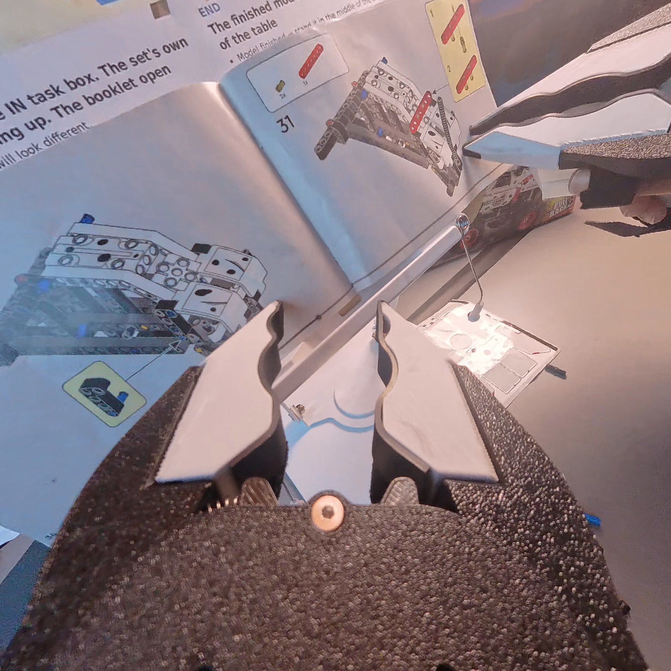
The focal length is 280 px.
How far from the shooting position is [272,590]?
0.043m

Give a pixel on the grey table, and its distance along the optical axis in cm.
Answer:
(581, 435), 23.0 cm

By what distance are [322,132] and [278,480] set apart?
0.277 m

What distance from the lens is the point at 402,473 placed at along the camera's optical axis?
0.234 ft

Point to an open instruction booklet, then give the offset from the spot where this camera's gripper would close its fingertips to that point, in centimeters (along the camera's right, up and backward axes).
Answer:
(181, 188), offset (-6.8, 5.1, 2.8)

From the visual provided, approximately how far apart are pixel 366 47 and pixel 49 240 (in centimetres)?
18.2

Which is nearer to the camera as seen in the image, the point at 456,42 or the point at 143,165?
the point at 143,165

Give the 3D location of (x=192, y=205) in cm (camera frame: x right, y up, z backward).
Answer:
(-6.5, 5.9, -12.7)

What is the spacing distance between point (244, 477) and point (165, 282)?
10.0 cm

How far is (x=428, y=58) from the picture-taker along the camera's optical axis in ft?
0.585

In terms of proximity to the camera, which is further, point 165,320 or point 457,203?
point 457,203

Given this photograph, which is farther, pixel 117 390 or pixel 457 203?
pixel 457 203

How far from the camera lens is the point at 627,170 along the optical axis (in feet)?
0.476

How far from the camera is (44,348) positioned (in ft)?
0.376

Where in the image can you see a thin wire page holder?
[472, 268]

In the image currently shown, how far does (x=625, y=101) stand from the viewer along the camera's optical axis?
0.145m

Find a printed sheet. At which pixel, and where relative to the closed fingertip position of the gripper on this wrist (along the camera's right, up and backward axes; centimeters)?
(109,83), offset (-9.6, 9.2, 3.4)

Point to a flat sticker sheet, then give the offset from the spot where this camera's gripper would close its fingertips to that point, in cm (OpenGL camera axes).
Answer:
(483, 345), offset (16.2, -2.5, -15.6)

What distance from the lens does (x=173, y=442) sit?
69mm

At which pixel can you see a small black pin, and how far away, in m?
(554, 371), 0.270 m

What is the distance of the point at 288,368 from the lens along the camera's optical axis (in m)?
0.148

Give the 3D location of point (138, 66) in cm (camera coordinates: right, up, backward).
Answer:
(-8.6, 11.7, -12.3)

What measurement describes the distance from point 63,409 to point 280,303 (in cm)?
10.2
